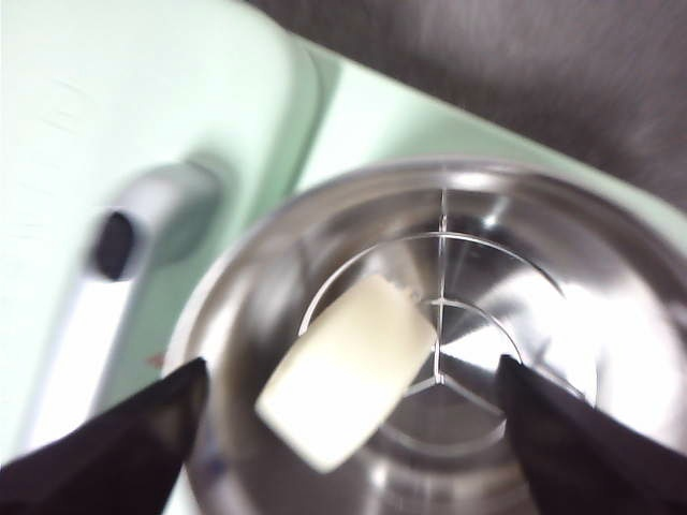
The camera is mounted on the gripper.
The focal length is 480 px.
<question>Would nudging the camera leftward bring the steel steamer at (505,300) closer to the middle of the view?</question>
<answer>No</answer>
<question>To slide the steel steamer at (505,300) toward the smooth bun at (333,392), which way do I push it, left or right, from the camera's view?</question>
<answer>Left</answer>
